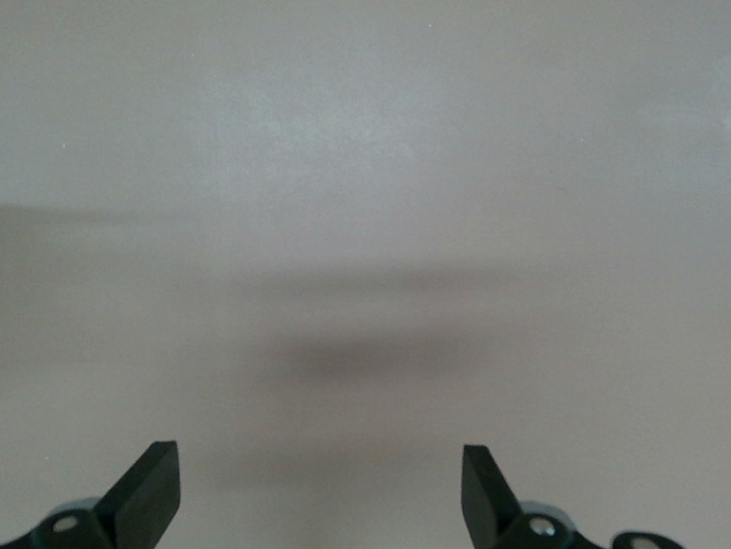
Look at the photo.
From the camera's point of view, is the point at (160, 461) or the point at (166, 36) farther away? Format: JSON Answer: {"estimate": "point at (166, 36)"}
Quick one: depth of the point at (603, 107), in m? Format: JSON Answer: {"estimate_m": 0.514}
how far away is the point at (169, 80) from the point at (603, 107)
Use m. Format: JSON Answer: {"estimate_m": 0.454}
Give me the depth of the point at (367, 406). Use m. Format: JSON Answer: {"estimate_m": 0.556}
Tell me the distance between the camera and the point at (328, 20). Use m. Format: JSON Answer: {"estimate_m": 0.488}
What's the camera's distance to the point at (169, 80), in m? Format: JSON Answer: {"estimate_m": 0.490}
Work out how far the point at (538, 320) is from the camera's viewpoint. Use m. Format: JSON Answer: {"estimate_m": 0.548}
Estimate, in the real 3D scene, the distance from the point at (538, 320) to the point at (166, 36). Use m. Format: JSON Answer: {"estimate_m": 0.496}
